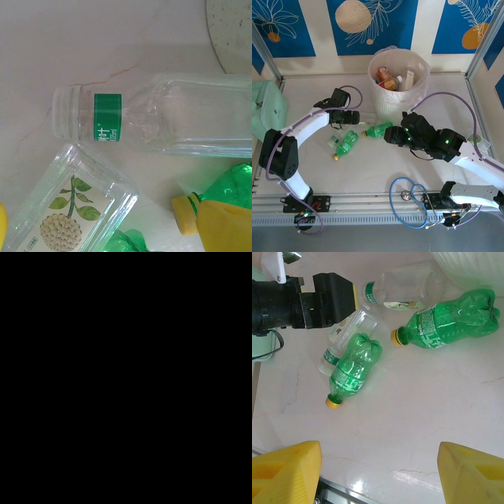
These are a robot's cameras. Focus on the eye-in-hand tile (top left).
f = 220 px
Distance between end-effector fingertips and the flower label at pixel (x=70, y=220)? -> The fingertips are 3.7 centimetres from the flower label at pixel (x=70, y=220).
